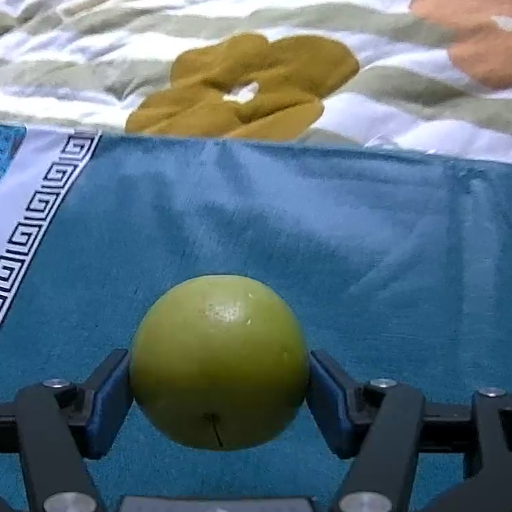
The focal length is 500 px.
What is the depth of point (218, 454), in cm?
19.6
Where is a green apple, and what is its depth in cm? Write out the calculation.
Pixel: (217, 354)
Edges: (131, 362), (307, 362)
Span in pixels = 307 - 131 = 176 px
Real span: about 4.4 cm
Depth = focal length * real span / span in pixels = 500 * 4.4 / 176 = 12.5 cm
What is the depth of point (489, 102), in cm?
53.3
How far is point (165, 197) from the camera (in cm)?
28.2
